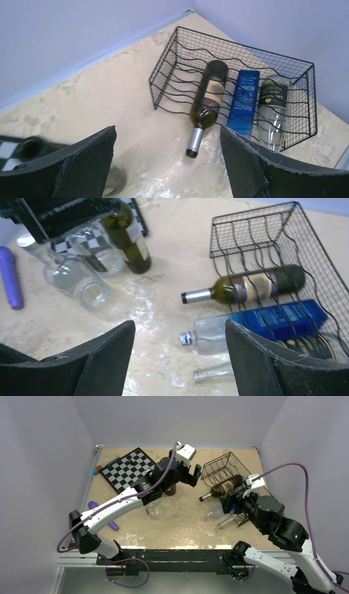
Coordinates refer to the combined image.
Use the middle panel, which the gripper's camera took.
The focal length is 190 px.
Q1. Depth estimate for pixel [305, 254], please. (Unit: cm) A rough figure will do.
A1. 53cm.

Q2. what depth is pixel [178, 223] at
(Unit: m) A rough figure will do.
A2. 0.63m.

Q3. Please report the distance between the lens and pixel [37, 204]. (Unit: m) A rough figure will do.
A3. 0.16m.

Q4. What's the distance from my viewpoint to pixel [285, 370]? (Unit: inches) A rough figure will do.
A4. 2in.

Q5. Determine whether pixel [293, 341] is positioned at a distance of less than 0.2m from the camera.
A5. No.

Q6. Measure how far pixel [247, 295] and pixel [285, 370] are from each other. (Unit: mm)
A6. 389mm.

